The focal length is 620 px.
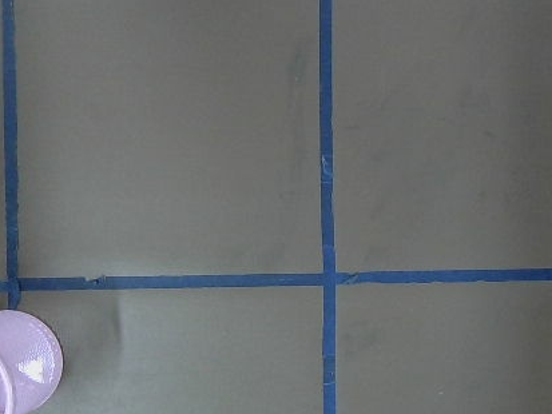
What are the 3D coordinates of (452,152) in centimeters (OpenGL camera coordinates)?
(14.1, 4.4, -49.2)

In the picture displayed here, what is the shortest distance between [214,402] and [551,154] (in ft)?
1.104

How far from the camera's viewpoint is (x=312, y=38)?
0.494m

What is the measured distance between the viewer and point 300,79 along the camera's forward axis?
0.494m

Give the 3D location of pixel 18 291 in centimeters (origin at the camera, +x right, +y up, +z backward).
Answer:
(-20.0, -6.6, -49.6)

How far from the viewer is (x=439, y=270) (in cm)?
49.2

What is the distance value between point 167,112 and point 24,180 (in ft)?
0.400

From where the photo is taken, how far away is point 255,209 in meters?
0.494

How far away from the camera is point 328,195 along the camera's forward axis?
0.493 meters

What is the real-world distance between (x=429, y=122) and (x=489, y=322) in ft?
0.556

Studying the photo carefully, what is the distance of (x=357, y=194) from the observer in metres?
0.493

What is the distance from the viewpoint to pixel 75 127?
1.628 feet

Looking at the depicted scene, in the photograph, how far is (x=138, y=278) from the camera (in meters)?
0.495

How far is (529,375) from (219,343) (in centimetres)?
25.4

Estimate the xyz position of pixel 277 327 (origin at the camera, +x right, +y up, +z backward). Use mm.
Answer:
(1, -97, -494)

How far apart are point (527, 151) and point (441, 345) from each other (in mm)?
171

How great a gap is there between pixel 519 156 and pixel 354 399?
23.7 cm

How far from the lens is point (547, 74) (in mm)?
491
